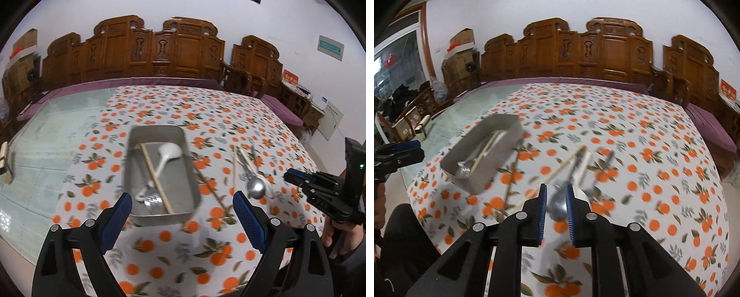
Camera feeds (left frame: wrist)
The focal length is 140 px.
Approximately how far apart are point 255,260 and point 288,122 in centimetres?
117.6

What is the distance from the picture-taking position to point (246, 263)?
174 mm

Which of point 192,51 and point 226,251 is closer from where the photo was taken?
point 226,251

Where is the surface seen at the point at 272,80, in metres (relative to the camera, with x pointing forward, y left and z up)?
(1.238, -1.061, 0.880)

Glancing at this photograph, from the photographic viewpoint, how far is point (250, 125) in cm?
49.1

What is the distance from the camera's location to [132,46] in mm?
956

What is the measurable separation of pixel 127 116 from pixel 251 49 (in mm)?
1485

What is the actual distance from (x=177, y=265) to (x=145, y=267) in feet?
0.169

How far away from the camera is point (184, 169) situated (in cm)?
30.5

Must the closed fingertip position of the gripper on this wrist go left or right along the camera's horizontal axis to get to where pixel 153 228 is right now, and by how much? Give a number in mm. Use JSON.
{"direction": "left", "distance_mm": 50}

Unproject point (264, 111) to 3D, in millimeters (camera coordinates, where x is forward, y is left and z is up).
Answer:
(635, -440, 238)

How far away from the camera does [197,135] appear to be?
39.8 cm

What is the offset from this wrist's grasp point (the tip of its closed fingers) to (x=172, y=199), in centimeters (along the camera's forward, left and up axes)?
(12.3, 2.0, -4.7)

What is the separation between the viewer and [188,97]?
58.3 centimetres

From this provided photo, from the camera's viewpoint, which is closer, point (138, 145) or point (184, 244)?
point (184, 244)

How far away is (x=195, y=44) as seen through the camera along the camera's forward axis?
1.023 meters

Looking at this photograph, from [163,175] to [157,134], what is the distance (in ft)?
0.342

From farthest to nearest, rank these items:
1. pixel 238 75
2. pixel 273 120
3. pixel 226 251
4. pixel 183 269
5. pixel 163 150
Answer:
pixel 238 75, pixel 273 120, pixel 163 150, pixel 226 251, pixel 183 269

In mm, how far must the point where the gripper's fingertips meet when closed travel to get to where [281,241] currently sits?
97

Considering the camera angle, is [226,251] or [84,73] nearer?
[226,251]

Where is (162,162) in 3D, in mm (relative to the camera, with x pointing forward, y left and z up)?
(295, 44, -14)

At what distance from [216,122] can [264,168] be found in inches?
8.79

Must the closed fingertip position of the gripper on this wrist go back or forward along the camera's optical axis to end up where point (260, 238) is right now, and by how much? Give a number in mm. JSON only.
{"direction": "back", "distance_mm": 67}

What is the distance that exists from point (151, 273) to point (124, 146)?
0.289 meters

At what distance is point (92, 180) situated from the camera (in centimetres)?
25.3

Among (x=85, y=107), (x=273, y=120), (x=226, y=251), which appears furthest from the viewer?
(x=273, y=120)

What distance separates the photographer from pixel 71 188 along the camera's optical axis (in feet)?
0.752
